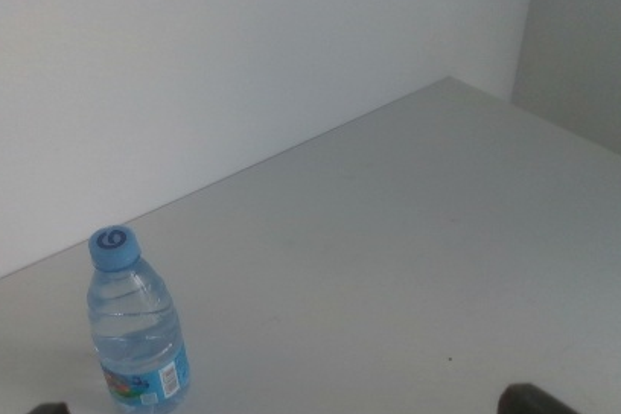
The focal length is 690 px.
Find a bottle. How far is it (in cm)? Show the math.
Location: (137, 335)
Edge pixels: (91, 335), (174, 308)
Size in the image = √((174 − 91)² + (335 − 308)²) = 87 px
Actual size ≈ 6.2 cm
Distance from the camera = focal length × actual size / size in the image = 690 × 6.2 / 87 = 49.2 cm
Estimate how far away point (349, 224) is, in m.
0.743
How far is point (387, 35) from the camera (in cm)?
81.4
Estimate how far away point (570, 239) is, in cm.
69.1
